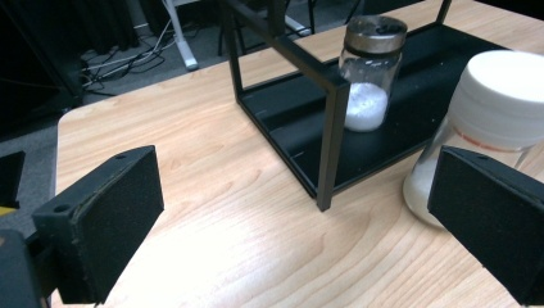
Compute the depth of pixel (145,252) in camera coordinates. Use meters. 0.23
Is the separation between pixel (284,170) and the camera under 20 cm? no
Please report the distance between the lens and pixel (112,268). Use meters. 0.07
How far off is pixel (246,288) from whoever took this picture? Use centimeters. 21
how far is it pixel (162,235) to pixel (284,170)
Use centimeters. 13
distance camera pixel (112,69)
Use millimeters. 1800
